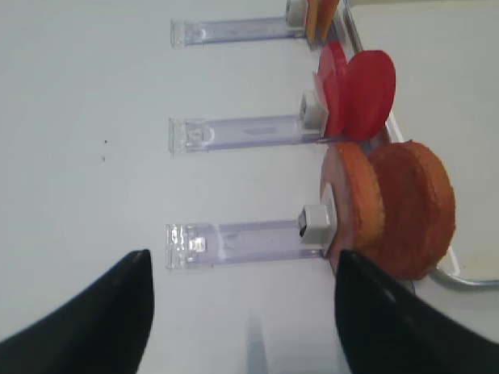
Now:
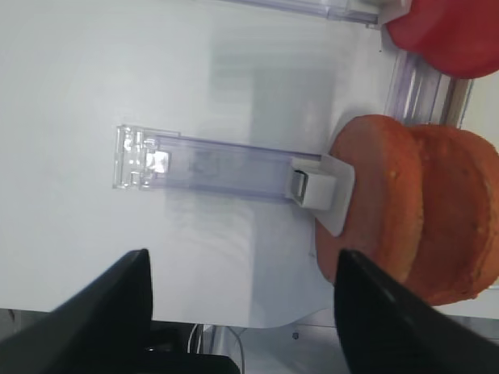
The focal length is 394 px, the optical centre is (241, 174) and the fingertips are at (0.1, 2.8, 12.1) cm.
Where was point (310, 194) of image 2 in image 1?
[310, 218]
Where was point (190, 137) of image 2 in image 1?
[219, 225]
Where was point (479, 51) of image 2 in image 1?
[372, 114]
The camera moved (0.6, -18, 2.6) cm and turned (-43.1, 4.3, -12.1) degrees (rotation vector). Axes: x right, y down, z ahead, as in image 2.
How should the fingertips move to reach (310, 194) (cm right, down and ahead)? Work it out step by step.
Same point in image 1: (310, 218)
Lens distortion: small
Corrected for the turn = (310, 218) rotated by (43.1, -4.3, 12.1) degrees = (315, -100)
Shift in y = -100 - 194 = -294 px
Pixels from centre = -100 - 174 = -274 px
Depth = (focal length * move down - pixels from centre * move ahead) / shift = (394 * (-18) - (-274) * 2.6) / (-294) = (-7092 - (-712.4)) / (-294) = -6379.6 / (-294) = 21.7 cm
Right of the camera = (x - centre x) * depth / focal length = (310 - 241) * 21.7 / 394 = 3.8 cm
Down from the camera = (y - centre y) * depth / focal length = (194 - 174) * 21.7 / 394 = 1.1 cm
Offset = (right, down, depth) - fingertips = (3.8, 1.1, 21.7) - (0.1, 2.8, 12.1) = (3.7, -1.7, 9.6) cm
Between the fingers? no
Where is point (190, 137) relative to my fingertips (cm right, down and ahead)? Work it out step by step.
Same point in image 1: (219, 225)
Lens distortion: small
Corrected for the turn = (219, 225) rotated by (43.1, -4.3, 12.1) degrees = (205, -120)
Shift in y = -120 - 137 = -257 px
Pixels from centre = -120 - 174 = -294 px
Depth = (focal length * move down - pixels from centre * move ahead) / shift = (394 * (-18) - (-294) * 2.6) / (-257) = (-7092 - (-764.4)) / (-257) = -6327.6 / (-257) = 24.6 cm
Right of the camera = (x - centre x) * depth / focal length = (190 - 241) * 24.6 / 394 = -3.2 cm
Down from the camera = (y - centre y) * depth / focal length = (137 - 174) * 24.6 / 394 = -2.3 cm
Offset = (right, down, depth) - fingertips = (-3.2, -2.3, 24.6) - (0.1, 2.8, 12.1) = (-3.3, -5.1, 12.5) cm
Between the fingers? no
